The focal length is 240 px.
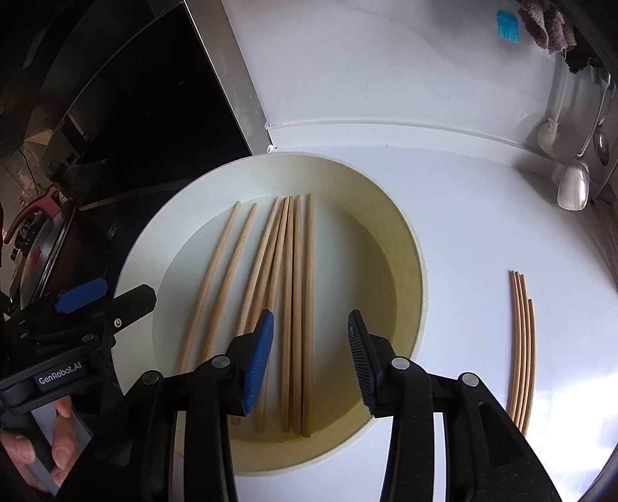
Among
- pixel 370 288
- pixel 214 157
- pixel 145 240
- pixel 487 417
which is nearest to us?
pixel 487 417

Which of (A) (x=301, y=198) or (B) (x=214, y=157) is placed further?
(B) (x=214, y=157)

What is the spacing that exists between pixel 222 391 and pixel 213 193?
0.813ft

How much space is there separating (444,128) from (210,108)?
0.339 metres

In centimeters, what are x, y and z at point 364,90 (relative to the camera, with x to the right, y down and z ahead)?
(7.7, -24.7, 26.7)

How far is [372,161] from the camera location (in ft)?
1.037

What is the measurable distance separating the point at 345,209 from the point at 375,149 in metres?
0.162

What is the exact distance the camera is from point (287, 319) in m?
0.197

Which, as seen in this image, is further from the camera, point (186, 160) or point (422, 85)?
point (186, 160)

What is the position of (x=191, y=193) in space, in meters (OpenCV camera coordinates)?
(-0.139, -0.083, 0.248)

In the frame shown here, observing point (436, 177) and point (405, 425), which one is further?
point (436, 177)

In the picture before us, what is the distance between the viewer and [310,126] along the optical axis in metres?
0.332

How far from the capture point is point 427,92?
24.0 centimetres

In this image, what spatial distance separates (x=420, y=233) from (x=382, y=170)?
113 millimetres

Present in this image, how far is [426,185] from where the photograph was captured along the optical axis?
0.278 meters

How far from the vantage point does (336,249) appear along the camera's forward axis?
227 mm

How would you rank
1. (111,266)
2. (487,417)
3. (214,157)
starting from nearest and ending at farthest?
1. (487,417)
2. (111,266)
3. (214,157)

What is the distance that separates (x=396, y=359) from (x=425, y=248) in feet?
0.626

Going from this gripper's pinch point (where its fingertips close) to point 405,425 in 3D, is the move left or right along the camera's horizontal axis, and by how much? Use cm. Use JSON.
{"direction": "right", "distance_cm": 2.4}

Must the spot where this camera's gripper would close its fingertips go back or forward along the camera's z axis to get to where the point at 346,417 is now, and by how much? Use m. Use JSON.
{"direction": "forward", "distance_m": 0.019}

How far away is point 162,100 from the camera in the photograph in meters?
0.228

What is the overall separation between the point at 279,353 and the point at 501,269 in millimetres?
251

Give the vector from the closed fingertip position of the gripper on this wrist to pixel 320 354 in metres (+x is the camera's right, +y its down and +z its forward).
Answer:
(0.008, 0.037, 0.054)

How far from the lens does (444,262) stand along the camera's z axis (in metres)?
0.224

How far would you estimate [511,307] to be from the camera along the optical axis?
0.182 metres

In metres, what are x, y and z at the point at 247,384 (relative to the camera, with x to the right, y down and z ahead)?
(-0.021, 0.041, 0.071)

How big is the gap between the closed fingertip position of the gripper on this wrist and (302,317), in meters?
0.071
